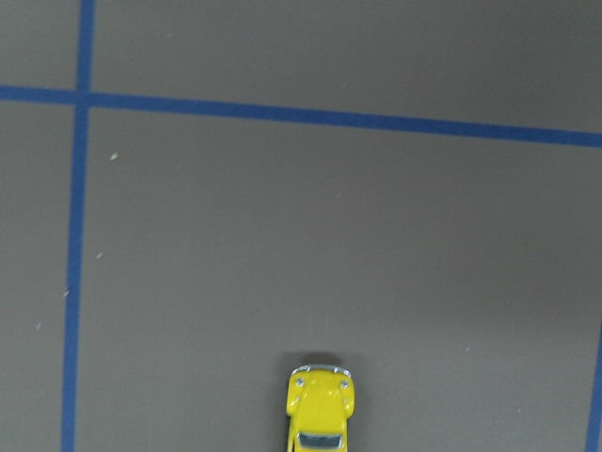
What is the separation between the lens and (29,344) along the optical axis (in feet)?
1.085

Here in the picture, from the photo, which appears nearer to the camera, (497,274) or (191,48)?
(191,48)

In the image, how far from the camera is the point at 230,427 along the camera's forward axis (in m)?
0.339

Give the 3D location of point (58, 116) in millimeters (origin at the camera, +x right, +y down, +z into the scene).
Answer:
(-174, -80, 312)

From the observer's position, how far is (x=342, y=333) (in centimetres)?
33.4

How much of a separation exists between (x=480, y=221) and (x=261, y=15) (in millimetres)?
220

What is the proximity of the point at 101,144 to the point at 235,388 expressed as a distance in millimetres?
208

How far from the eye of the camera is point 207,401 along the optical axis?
33.7 centimetres

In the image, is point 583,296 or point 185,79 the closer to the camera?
point 185,79

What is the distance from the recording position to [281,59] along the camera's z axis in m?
0.313

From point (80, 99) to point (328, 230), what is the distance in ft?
0.663

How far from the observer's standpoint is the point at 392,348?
336mm

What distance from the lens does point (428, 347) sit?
337 mm

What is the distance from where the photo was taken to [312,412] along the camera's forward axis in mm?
290

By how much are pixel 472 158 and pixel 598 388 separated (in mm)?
206

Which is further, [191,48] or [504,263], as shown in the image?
[504,263]

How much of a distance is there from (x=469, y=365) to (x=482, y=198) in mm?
130

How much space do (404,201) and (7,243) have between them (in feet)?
0.975

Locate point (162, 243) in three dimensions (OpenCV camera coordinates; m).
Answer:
(-0.104, 0.012, 0.326)

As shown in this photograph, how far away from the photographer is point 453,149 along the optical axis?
0.323m

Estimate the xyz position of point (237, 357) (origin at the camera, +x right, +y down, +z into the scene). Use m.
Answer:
(-0.049, 0.099, 0.335)
